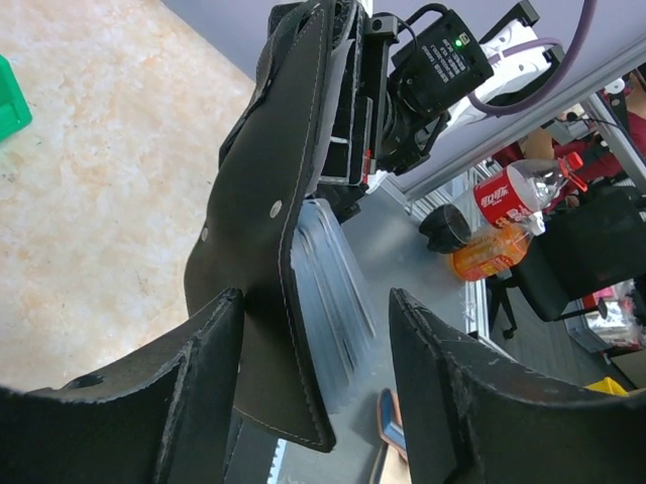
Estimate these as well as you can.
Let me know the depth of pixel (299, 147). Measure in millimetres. 144 mm
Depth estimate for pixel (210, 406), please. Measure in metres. 0.098 m
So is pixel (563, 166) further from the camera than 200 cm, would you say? no
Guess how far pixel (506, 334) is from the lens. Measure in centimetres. 283.4 cm
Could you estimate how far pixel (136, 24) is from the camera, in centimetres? 66.9 cm
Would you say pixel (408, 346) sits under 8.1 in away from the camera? yes
